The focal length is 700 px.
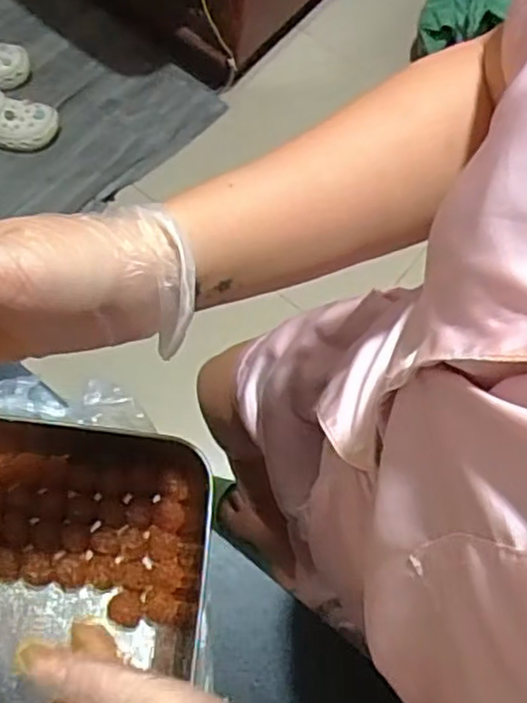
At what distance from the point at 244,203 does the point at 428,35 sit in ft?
4.875

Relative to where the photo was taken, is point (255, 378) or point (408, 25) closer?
point (255, 378)

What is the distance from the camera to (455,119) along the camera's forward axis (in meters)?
0.333

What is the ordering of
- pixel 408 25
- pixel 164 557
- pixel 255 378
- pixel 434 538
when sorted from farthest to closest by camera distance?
1. pixel 408 25
2. pixel 255 378
3. pixel 164 557
4. pixel 434 538

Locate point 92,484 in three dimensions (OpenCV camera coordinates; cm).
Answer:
(-11.5, 8.9, 46.4)

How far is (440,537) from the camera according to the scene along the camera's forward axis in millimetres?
242

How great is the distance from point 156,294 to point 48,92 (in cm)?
154.2

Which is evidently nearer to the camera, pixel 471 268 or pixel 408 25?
pixel 471 268

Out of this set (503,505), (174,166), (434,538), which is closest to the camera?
(503,505)

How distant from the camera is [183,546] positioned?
45.6cm

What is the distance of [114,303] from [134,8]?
146.8cm

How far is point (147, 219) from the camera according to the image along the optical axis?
11.24 inches

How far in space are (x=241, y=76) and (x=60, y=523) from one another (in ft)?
4.537

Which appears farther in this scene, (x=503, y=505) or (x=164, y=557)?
(x=164, y=557)

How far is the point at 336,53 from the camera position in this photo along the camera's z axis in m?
1.688

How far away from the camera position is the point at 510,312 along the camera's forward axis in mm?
205

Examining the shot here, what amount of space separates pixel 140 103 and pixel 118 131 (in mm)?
84

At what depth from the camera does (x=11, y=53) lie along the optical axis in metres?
1.584

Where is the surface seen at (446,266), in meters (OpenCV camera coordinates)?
(0.057, -0.027, 0.224)

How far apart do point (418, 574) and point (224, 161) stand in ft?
4.725

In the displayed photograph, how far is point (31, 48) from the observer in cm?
164.7

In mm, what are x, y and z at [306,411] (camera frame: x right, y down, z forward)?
(35, 51, 600)

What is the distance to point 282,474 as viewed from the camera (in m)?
0.623
